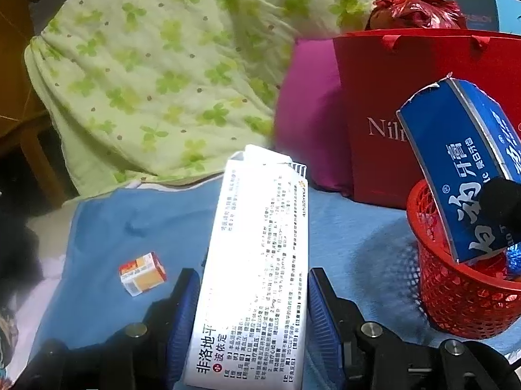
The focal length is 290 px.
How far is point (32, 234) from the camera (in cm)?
71.9
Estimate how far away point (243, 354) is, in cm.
9.4
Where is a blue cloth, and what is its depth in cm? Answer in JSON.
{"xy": [119, 227], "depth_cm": 74.0}
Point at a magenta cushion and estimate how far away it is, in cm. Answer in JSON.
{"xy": [312, 123], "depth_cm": 59.8}
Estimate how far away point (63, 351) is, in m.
0.07
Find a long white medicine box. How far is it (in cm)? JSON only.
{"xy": [255, 274], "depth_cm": 11.0}
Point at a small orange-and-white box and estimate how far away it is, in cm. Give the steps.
Location: (142, 272)
Endpoints: (134, 259), (150, 290)
Span in the image = sqrt((150 - 134)^2 + (290 - 259)^2) = 35 px
True span: about 6.5 cm
Depth = focal length * true span / span in the image = 290 * 6.5 / 35 = 53.9 cm
